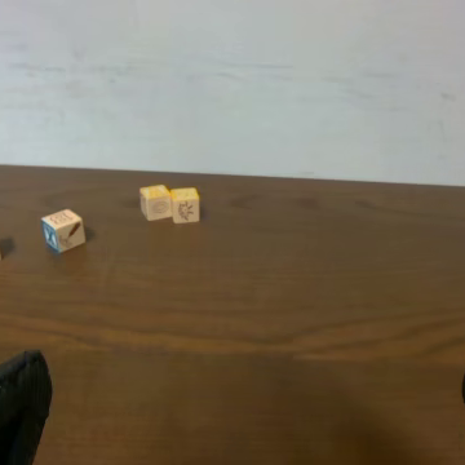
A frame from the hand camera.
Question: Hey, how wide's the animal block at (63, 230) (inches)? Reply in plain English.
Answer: Width-wise, the animal block at (63, 230) comes in at 1.4 inches.

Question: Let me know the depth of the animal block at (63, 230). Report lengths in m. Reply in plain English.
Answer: From the lens, the animal block at (63, 230) is about 0.411 meters away.

